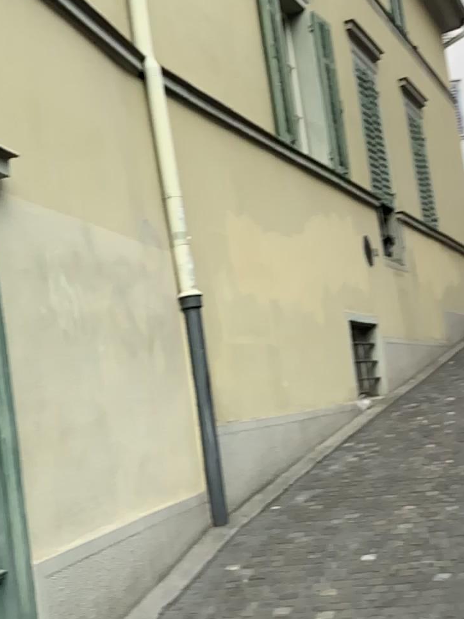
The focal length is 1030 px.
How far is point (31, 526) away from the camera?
3955mm

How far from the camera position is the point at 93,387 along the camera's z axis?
4787 mm

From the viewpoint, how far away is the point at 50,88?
486 centimetres

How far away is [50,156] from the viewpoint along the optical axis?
4735 mm

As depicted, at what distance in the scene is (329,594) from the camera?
4.57 meters
